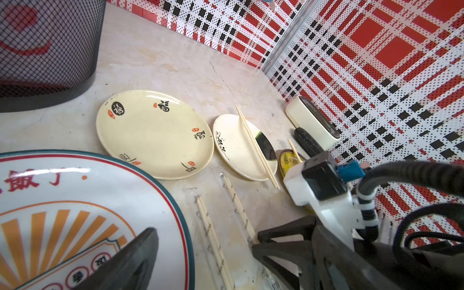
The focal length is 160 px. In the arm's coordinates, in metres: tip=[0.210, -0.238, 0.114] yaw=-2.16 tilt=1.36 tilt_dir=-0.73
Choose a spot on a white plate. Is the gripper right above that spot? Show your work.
White plate: pixel (153, 133)
Spot straight below the gripper: (181, 272)
Gap right in the picture ≈ -0.074 m
Gap up in the picture ≈ 0.144 m
Picture right, in the arm's axes = (cos(yaw), sin(yaw)) = (cos(-2.16), sin(-2.16)) = (-0.556, -0.831)
Picture up, in the arm's axes = (-sin(yaw), cos(yaw)) = (0.831, -0.556)
Move = gap right × picture right + gap up × picture up = -0.074 × (-0.556, -0.831) + 0.144 × (0.831, -0.556) = (0.161, -0.019) m
New position = tip + move = (0.210, -0.238) + (0.161, -0.019) = (0.371, -0.257) m
Distance to move = √(0.161² + (-0.019)²) = 0.162 m
Lined up (within 0.02 m)? 0.162 ≥ 0.02, so no
